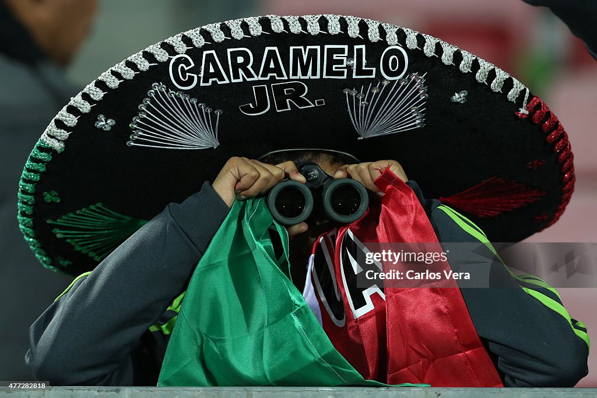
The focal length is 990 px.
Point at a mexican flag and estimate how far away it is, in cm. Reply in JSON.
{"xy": [305, 335], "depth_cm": 109.6}
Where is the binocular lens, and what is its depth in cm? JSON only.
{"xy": [290, 202], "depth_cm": 118.6}
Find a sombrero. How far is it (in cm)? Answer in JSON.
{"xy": [277, 111], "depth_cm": 116.8}
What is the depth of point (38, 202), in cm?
124.2
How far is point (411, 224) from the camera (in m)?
1.19
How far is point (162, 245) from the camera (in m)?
1.18
